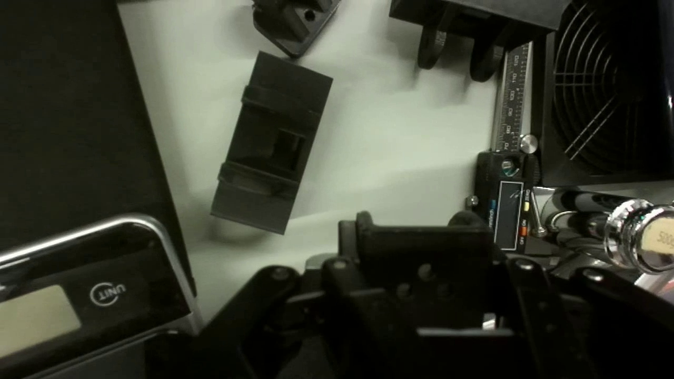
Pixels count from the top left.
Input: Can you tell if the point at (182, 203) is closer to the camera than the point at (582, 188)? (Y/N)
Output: Y.
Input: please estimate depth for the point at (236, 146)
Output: 17.1 cm.
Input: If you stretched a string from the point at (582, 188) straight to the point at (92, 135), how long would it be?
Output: 26.5 cm.
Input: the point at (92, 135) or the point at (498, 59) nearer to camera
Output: The point at (92, 135).
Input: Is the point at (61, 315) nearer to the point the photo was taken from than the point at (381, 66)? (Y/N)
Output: Y.
